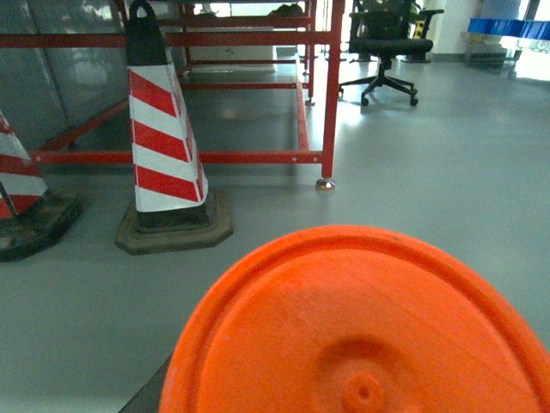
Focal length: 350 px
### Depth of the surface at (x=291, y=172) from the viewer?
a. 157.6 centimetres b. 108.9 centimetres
a

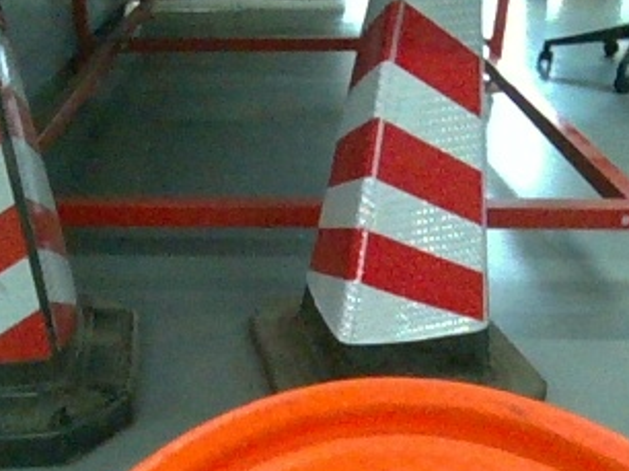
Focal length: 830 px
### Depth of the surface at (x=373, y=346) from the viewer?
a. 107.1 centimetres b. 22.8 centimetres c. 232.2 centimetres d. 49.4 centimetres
a

